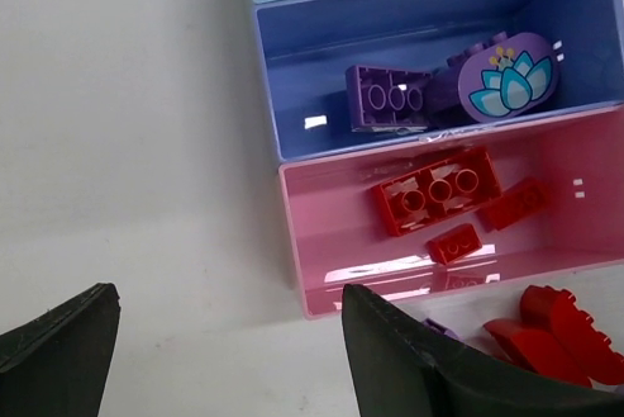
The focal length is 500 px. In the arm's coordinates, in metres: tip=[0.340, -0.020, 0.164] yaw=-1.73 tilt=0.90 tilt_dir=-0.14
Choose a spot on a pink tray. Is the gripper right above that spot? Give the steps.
Pink tray: at (586, 156)
Spot straight below the gripper: (241, 269)
Error right in the picture ≈ 0.181 m
Error up in the picture ≈ 0.059 m
Picture right, in the arm's axes = (cos(yaw), sin(yaw)) = (cos(-1.73), sin(-1.73)) = (-0.159, -0.987)
Picture up, in the arm's axes = (-sin(yaw), cos(yaw)) = (0.987, -0.159)
Move = error right * picture right + error up * picture up = 0.181 * (-0.159, -0.987) + 0.059 * (0.987, -0.159) = (0.029, -0.188) m
Target = tip + move = (0.340, -0.020) + (0.029, -0.188) = (0.369, -0.208) m
Length of the move = sqrt(0.029^2 + (-0.188)^2) = 0.190 m
Lined up (within 0.02 m)? 0.190 >= 0.02, so no
